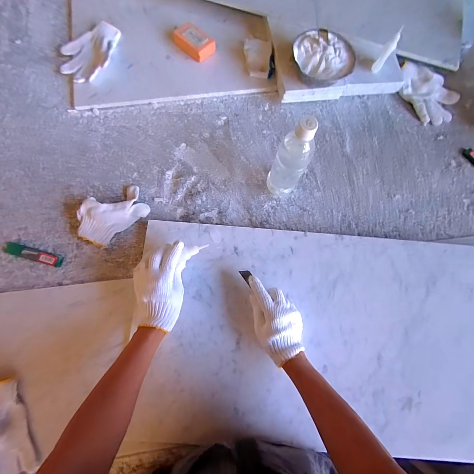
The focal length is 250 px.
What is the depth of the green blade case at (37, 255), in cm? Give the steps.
Edge pixels: (4, 246), (63, 263)
True size ≈ 12.5 cm
Apparent size = sqrt((63 - 4)^2 + (263 - 246)^2) = 61 px
Depth = focal length * true size / apparent size = 250 * 12.5 / 61 = 51.2 cm
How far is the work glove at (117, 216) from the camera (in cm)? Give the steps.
Edge pixels: (77, 234), (139, 188)
True size ≈ 16.0 cm
Apparent size = sqrt((139 - 77)^2 + (234 - 188)^2) = 77 px
Depth = focal length * true size / apparent size = 250 * 16.0 / 77 = 51.9 cm
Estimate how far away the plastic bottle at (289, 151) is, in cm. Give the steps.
Edge pixels: (313, 116), (274, 195)
True size ≈ 16.9 cm
Apparent size = sqrt((313 - 274)^2 + (195 - 116)^2) = 88 px
Depth = focal length * true size / apparent size = 250 * 16.9 / 88 = 48.0 cm
